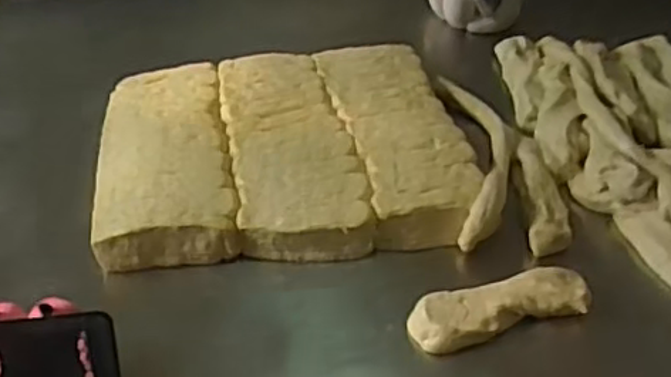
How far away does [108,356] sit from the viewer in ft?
1.875

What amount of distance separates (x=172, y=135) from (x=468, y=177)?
29.0 cm

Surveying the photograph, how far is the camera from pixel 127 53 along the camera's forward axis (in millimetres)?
1043

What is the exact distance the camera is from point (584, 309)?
0.655 meters

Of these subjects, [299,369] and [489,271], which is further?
[489,271]

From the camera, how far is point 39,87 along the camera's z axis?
978 mm

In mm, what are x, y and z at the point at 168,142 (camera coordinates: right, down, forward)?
(-166, -45, 794)

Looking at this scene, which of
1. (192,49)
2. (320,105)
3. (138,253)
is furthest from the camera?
(192,49)

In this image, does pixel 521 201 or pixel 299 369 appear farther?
pixel 521 201

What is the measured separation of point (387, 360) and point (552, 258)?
0.195 meters

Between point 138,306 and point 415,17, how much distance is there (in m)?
0.619

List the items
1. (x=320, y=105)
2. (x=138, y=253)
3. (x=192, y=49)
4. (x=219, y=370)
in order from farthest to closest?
(x=192, y=49) > (x=320, y=105) > (x=138, y=253) > (x=219, y=370)

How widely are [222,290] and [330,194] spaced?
0.131 metres

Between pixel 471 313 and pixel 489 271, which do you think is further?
pixel 489 271

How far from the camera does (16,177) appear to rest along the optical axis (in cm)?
84.0

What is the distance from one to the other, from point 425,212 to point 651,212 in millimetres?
193

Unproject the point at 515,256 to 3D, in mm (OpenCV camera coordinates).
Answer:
(159, 61, 734)

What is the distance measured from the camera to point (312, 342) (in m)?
0.651

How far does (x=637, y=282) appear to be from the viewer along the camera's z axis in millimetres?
714

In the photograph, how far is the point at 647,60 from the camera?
3.005 ft

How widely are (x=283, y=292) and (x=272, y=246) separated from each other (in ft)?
0.150

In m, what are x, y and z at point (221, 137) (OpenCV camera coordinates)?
(-0.113, -0.051, 0.798)

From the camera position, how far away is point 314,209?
721 mm
